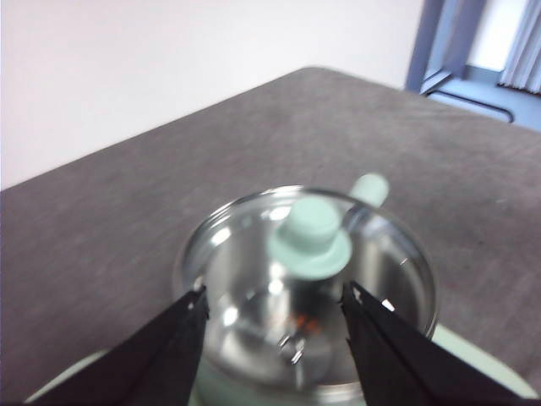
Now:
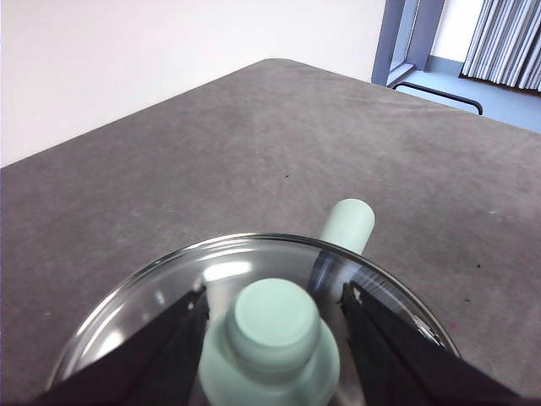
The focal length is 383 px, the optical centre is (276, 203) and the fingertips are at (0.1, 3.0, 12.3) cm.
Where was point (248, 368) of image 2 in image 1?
[297, 241]
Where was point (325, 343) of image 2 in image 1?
[343, 240]
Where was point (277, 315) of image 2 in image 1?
[315, 215]
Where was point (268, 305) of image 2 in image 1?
[310, 211]
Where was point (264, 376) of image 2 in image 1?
[306, 246]
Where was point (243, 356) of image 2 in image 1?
[295, 233]
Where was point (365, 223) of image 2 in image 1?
[381, 191]
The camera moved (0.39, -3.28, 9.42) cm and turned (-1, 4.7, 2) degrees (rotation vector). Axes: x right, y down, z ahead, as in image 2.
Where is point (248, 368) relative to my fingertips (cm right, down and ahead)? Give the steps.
Same point in image 1: (297, 241)
Lens distortion: small
With the camera's turn undone = (297, 241) rotated by (1, -4.7, -2) degrees = (267, 234)
Disparity in y = 234 − 368 = -134 px
Pixels from centre = 234 − 203 = 31 px
Depth = (focal length × move down − pixels from centre × move ahead) ÷ disparity = (383 × (-3.28) − 31 × 9.42) ÷ (-134) = (-1256.24 − 292.02) ÷ (-134) = -1548.26 ÷ (-134) = 11.6 cm
Right of the camera = (x − centre x) × depth ÷ focal length = (248 − 276) × 11.6 ÷ 383 = -0.8 cm
Down from the camera = (y − centre y) × depth ÷ focal length = (368 − 203) × 11.6 ÷ 383 = 5.0 cm
Offset = (right, down, depth) − fingertips = (-0.8, 5.0, 11.6) − (0.1, 3.0, 12.3) = (-0.9, 2.0, -0.7) cm
Between the fingers? maybe
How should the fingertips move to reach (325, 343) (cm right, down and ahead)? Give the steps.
Same point in image 1: (343, 240)
Lens distortion: small
With the camera's turn undone = (343, 240) rotated by (1, -4.7, -2) degrees = (312, 231)
Disparity in y = 231 − 343 = -112 px
Pixels from centre = 231 − 203 = 28 px
Depth = (focal length × move down − pixels from centre × move ahead) ÷ disparity = (383 × (-3.28) − 28 × 9.42) ÷ (-112) = (-1256.24 − 263.76) ÷ (-112) = -1520 ÷ (-112) = 13.6 cm
Right of the camera = (x − centre x) × depth ÷ focal length = (325 − 276) × 13.6 ÷ 383 = 1.7 cm
Down from the camera = (y − centre y) × depth ÷ focal length = (343 − 203) × 13.6 ÷ 383 = 5.0 cm
Offset = (right, down, depth) − fingertips = (1.7, 5.0, 13.6) − (0.1, 3.0, 12.3) = (1.6, 2.0, 1.3) cm
Between the fingers? no
